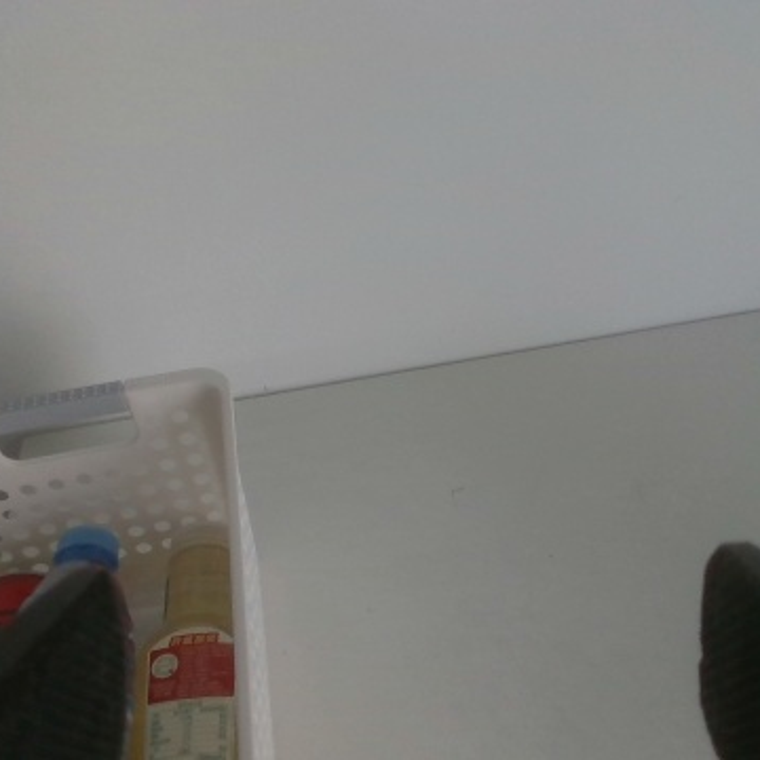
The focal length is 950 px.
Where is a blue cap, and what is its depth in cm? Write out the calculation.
Position in the image: (87, 545)
Edges: (57, 544), (118, 549)
Size in pixels = sqrt((118 - 57)**2 + (549 - 544)**2) = 61 px
Actual size ~ 3.3 cm
Distance = focal length * actual size / size in pixels = 950 * 3.3 / 61 = 51.4 cm
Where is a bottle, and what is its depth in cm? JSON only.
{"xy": [186, 663], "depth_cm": 46.5}
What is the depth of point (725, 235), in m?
0.64
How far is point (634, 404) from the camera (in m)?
0.64
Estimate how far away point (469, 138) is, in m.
0.56
